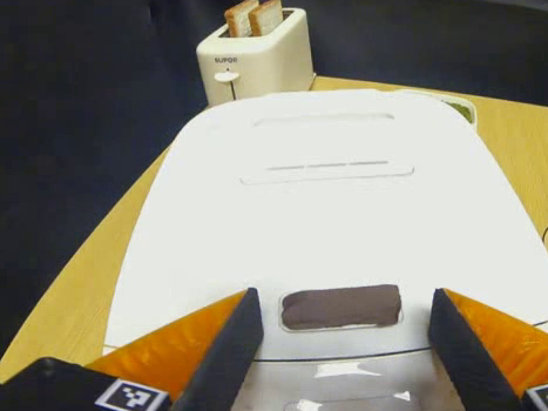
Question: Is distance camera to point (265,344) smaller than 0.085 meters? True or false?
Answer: False.

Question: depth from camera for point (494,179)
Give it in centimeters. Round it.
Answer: Depth: 20 centimeters.

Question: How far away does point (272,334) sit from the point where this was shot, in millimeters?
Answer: The camera is 156 millimeters from point (272,334).

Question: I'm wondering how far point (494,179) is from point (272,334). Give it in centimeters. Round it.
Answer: The distance is about 16 centimeters.

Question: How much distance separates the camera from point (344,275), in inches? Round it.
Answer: Estimated at 7 inches.

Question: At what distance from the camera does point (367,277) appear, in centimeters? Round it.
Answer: Around 17 centimeters.

